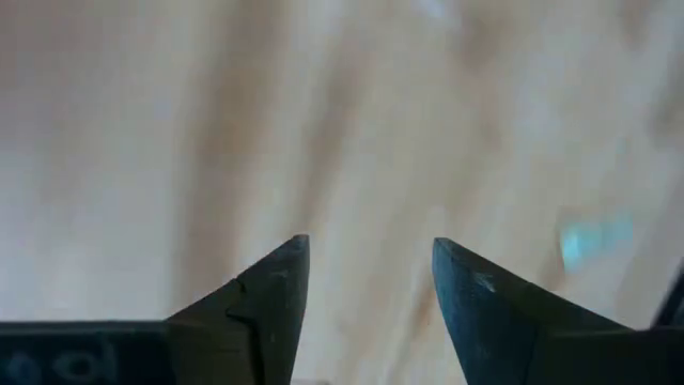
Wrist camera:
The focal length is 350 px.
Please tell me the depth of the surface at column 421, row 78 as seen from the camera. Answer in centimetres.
22.1 centimeters
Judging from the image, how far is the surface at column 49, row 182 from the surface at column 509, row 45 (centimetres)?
29.5 centimeters
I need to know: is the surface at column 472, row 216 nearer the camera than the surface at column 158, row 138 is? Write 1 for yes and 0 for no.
0
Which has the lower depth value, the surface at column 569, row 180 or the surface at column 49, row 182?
the surface at column 49, row 182
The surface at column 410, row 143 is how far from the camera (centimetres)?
23.1 centimeters
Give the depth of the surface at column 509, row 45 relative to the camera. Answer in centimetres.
22.6 centimeters
